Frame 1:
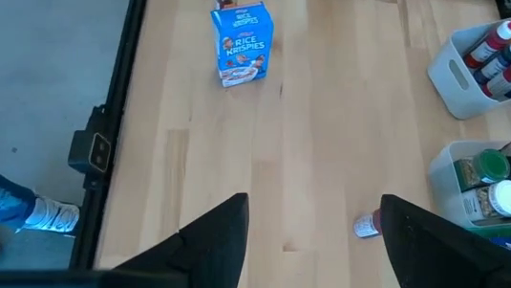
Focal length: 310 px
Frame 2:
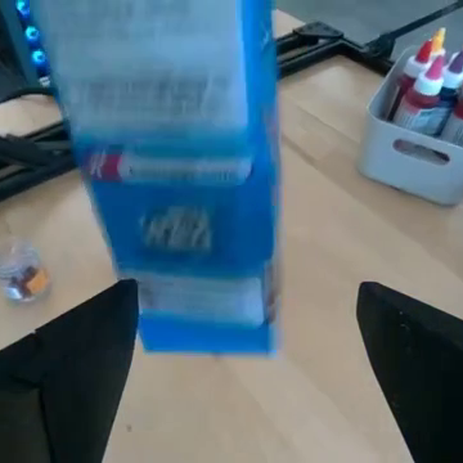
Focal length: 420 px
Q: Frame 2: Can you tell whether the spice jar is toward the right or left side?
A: left
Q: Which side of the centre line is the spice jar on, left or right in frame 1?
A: right
